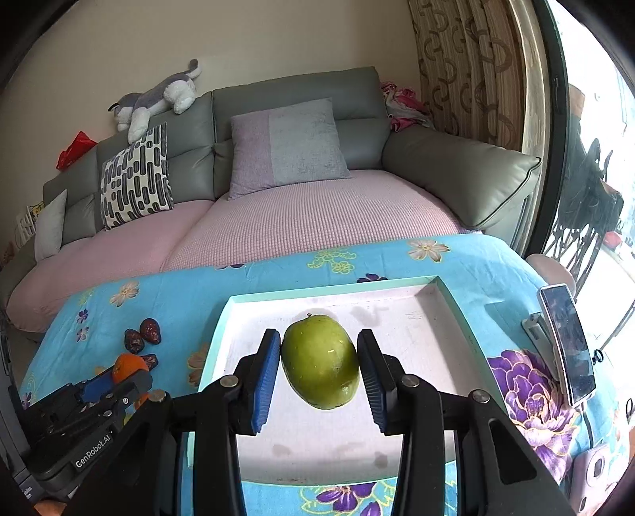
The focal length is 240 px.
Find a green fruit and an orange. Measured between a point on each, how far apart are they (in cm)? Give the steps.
Green fruit: at (320, 364), depth ≈ 10.5 cm
Orange: at (126, 364), depth ≈ 12.9 cm
Difference in the image plane ≈ 14.4 cm
Depth difference = 12.9 − 10.5 = 2.4 cm
Straight-line distance = √(difference in the image plane² + depth difference²) = √(14.4² + 2.4²) = 14.6 cm
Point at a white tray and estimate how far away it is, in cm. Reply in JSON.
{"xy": [305, 445], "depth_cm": 18.4}
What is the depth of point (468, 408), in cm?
6.0
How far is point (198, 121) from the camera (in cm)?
84.9
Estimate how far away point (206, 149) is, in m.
0.886
